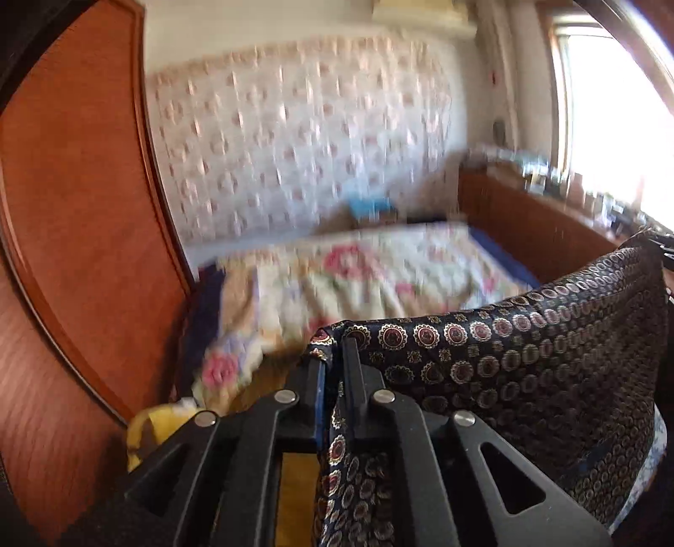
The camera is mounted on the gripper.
What's the distance to the point at column 225, row 272 from the camera position? A rough figure will do. Reply in plain English. Roughly 1.1m from the viewpoint.
Where along the depth axis is the point at column 509, row 248, counting from the camera? A rough figure will do. Reply in plain English. 1.5m or so.
Say the depth of the point at column 319, row 250. A rough figure will do. Reply in plain English. About 1.3m.
